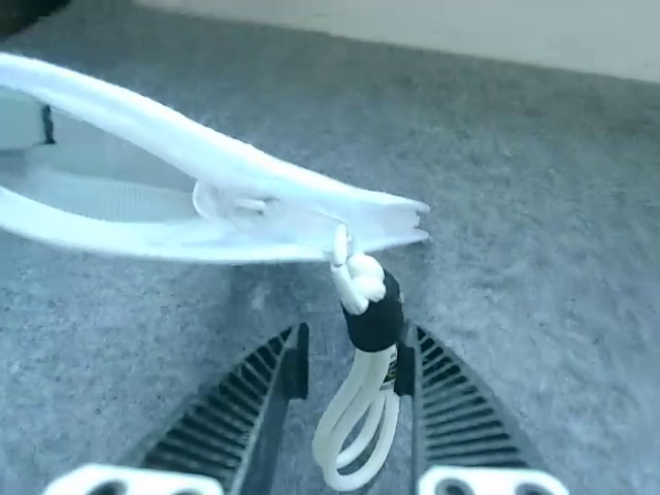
1. Estimate depth: the spot at pixel [547, 372].
21.0 centimeters.
2. Estimate depth: the spot at pixel [65, 336].
25.3 centimeters.
3. Estimate depth: the spot at pixel [526, 223].
26.4 centimeters.
4. Estimate depth: the spot at pixel [179, 459].
8.0 centimeters.
5. Estimate depth: the spot at pixel [179, 104].
38.3 centimeters.
